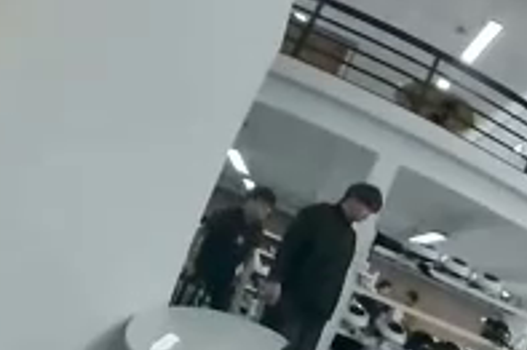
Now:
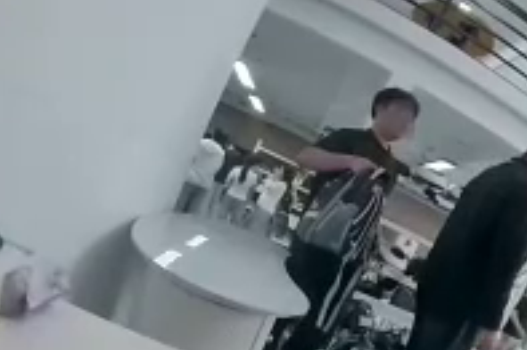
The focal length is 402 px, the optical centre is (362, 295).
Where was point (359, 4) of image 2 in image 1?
[343, 90]
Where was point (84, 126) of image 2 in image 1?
[73, 242]
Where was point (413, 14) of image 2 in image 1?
[394, 97]
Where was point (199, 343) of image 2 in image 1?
out of view
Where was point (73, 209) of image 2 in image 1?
[66, 320]
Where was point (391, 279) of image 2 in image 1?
out of view
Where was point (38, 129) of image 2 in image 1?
[27, 252]
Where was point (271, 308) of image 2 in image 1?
out of view
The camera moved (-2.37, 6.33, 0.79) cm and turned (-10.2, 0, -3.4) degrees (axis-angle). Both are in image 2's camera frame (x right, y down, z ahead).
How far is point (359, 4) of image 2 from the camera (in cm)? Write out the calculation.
Match in image 1: (343, 90)
Lens distortion: too large to triangulate
Depth: about 311.7 cm
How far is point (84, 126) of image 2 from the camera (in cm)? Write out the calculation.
Match in image 1: (73, 242)
Lens distortion: too large to triangulate
Depth: about 63.1 cm
